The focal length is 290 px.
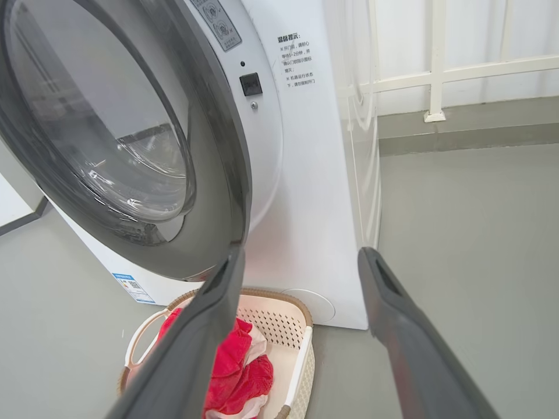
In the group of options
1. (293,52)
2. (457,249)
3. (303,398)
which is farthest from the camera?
(457,249)

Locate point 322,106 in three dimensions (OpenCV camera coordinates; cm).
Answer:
(4.8, -11.6, 31.7)

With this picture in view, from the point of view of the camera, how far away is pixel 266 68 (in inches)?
12.80

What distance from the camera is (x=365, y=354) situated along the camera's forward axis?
51.9 centimetres

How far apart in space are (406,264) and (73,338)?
895 millimetres

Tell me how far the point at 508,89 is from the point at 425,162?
0.475m

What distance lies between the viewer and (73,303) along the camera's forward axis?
0.894 meters

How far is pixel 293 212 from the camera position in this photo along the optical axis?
422 mm

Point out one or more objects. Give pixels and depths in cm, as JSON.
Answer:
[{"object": "bright red clothes", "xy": [237, 372], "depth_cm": 45.4}]

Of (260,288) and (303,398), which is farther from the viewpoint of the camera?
(260,288)

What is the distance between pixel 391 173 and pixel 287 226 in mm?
702

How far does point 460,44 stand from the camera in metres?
0.967

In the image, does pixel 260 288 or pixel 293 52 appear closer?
pixel 293 52

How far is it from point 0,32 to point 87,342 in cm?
70.9

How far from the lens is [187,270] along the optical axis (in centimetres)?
47.5

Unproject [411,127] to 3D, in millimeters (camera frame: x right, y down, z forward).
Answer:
(520, -321, 1085)

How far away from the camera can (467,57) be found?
38.64 inches

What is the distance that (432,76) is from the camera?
1.016 metres
